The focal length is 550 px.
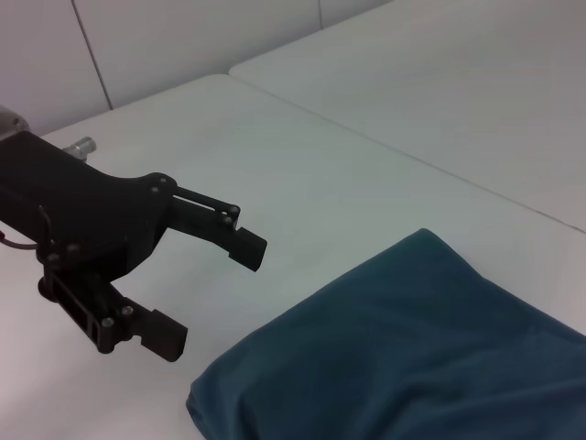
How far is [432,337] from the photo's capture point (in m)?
0.38

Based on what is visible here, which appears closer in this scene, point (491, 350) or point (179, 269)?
point (491, 350)

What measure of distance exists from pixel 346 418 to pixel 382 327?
76mm

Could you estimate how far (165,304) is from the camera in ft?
1.46

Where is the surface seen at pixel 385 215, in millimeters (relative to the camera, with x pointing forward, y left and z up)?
(495, -77, 5)

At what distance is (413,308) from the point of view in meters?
0.40

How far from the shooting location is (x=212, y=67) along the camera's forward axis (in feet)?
2.88

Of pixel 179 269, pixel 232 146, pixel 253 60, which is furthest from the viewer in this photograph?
pixel 253 60

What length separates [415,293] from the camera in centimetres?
41.2

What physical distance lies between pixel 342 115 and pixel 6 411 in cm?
46.2

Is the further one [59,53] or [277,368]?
[59,53]

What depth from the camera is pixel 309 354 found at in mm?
382

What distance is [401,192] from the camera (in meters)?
0.52

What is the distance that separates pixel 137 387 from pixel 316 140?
13.68 inches

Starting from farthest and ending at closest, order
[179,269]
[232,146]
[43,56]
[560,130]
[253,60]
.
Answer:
1. [253,60]
2. [43,56]
3. [232,146]
4. [560,130]
5. [179,269]

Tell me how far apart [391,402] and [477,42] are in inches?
23.84

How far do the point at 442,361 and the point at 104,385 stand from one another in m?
0.23

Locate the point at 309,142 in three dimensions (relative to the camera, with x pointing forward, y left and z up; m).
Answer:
(0.631, -0.012, 0.090)

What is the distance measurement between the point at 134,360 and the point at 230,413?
0.09 metres

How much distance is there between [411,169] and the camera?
21.60 inches

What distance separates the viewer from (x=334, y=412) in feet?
1.12

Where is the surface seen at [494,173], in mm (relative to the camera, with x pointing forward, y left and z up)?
(521, -183, 45)
